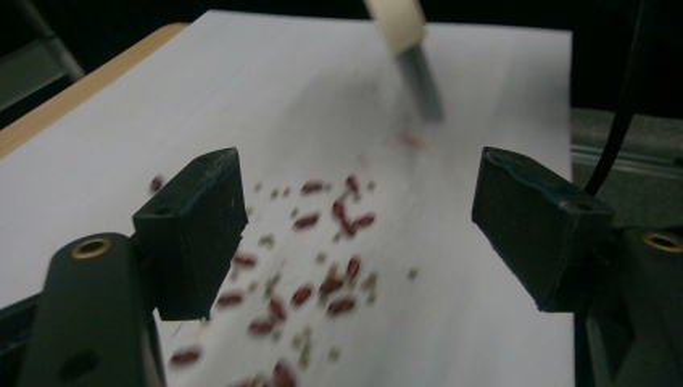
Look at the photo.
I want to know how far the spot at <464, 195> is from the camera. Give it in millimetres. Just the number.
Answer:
251
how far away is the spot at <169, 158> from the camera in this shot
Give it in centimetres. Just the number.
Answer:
31.6
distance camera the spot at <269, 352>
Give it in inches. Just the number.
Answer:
7.6
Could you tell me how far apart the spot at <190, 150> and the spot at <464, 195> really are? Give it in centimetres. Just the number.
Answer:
24.1
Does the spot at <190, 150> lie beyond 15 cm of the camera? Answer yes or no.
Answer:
yes
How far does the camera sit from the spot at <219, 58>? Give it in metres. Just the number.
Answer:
0.440
